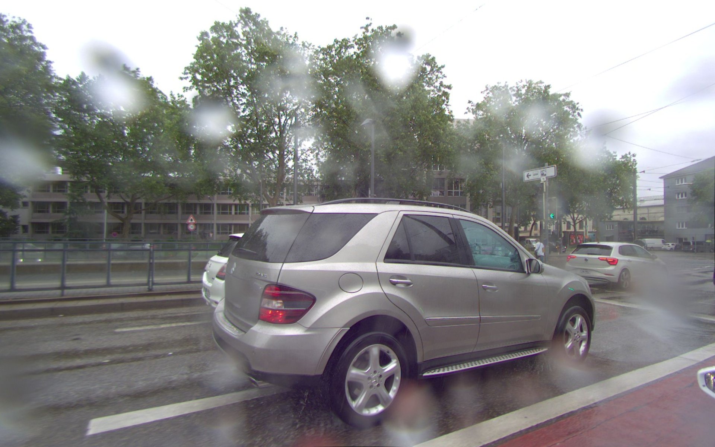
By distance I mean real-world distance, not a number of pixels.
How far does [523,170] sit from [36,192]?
6999 centimetres

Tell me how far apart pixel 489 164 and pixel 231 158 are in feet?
89.4

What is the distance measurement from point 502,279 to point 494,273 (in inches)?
3.9

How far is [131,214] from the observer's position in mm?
57363

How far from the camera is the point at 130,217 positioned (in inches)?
2264

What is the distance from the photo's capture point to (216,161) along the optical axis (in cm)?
3322

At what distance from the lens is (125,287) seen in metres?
7.42

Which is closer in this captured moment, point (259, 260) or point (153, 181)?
point (259, 260)

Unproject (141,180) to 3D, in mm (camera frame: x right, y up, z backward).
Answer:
(-26373, 5282, -44205)

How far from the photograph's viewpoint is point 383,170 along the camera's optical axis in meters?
35.9

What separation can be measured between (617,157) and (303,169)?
63796 mm

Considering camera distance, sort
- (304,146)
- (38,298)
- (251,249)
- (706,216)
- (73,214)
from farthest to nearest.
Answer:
(706,216)
(73,214)
(304,146)
(38,298)
(251,249)

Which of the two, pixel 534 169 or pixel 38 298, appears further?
pixel 534 169

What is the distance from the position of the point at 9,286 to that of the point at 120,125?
43574mm

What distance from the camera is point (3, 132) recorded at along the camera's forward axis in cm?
2323

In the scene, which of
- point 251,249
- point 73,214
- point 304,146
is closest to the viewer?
point 251,249

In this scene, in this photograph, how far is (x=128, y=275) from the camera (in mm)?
8944

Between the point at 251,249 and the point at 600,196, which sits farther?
the point at 600,196

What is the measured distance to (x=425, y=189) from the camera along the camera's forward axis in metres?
50.8

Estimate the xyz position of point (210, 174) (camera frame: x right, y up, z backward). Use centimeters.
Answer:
(-1504, 493, -3674)

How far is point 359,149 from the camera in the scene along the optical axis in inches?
1438

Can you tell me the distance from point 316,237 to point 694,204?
79973 millimetres

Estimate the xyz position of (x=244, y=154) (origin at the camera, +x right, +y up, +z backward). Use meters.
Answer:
(-11.04, 6.61, -34.99)
